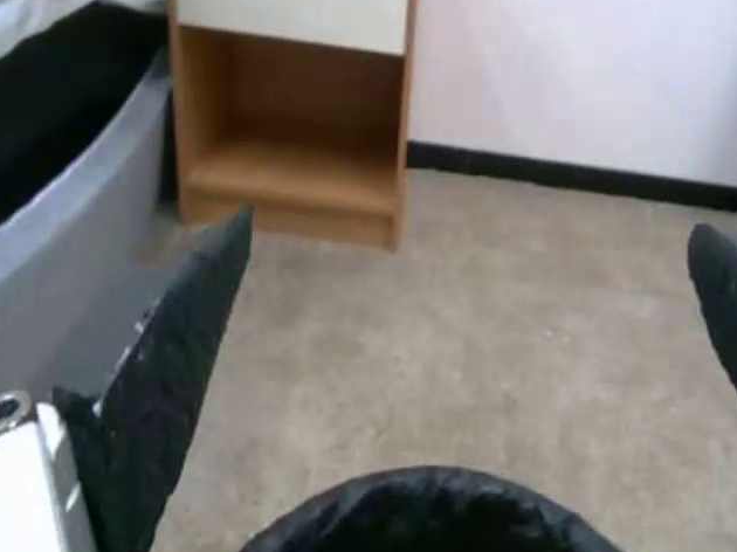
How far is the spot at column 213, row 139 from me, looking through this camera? Around 1131 millimetres
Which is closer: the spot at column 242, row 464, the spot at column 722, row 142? The spot at column 242, row 464
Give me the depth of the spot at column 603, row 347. Around 894 millimetres
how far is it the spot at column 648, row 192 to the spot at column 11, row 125 Around 1233 millimetres
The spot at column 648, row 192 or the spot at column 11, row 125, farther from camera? The spot at column 648, row 192
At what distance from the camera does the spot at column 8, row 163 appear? Around 650 millimetres
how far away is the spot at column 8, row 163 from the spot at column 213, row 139 Around 501 millimetres
